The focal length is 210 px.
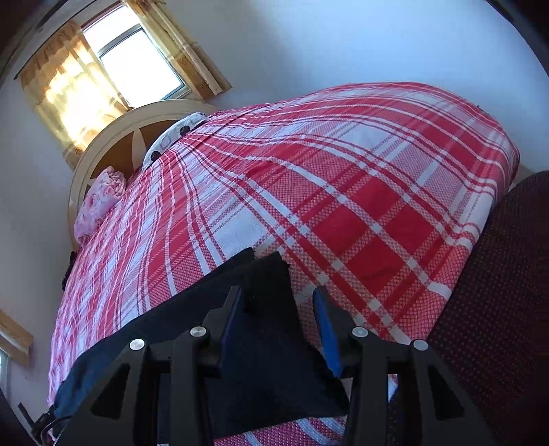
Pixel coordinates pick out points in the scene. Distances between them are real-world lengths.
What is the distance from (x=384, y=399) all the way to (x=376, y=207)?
14.8 cm

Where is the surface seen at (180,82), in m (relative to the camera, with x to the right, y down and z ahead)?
(-0.873, -1.399, 1.406)

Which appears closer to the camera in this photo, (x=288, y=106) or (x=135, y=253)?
(x=135, y=253)

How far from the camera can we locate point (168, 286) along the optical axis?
7.96 inches

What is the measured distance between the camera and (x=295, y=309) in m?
0.140

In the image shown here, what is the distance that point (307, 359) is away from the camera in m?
0.117

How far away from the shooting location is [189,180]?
0.477 m

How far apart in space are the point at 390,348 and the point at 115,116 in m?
2.080

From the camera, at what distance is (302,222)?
0.590 ft

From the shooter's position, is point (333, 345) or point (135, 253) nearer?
point (333, 345)

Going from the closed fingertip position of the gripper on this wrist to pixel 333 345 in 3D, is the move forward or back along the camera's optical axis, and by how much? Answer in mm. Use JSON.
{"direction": "back", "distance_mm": 56}

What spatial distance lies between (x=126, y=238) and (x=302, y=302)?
534mm

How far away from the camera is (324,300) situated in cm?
10.1

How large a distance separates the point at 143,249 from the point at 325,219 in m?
0.313

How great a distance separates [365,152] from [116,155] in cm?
189.2

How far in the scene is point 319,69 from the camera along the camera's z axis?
3.949 feet

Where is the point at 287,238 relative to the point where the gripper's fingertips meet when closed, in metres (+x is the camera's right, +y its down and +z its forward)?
(0.008, -0.034, 0.048)

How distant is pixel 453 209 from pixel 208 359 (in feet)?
0.662

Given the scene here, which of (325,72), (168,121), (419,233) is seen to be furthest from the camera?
(168,121)

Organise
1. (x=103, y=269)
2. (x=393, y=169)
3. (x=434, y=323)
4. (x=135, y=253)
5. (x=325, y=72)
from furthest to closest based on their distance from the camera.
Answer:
(x=325, y=72), (x=103, y=269), (x=135, y=253), (x=393, y=169), (x=434, y=323)

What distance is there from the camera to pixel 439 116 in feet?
0.608

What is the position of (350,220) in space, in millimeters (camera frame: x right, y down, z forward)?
(59, -12, 163)

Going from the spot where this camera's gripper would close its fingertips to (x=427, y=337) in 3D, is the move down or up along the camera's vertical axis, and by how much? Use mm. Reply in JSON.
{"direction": "down", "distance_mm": 29}

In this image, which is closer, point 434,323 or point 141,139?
point 434,323

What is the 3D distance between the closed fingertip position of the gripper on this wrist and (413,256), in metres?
0.102

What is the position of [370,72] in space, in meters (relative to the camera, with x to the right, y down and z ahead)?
(0.593, -1.028, 0.939)

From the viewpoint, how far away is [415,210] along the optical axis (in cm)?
14.7
